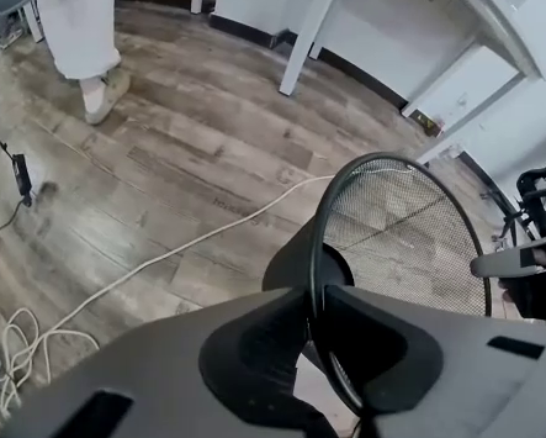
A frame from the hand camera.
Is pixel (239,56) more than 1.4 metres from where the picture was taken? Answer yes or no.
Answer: No
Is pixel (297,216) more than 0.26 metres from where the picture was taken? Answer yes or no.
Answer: Yes
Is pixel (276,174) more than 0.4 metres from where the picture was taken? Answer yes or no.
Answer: Yes
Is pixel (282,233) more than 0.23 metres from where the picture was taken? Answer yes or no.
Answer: Yes
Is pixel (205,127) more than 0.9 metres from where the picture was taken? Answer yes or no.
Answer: No
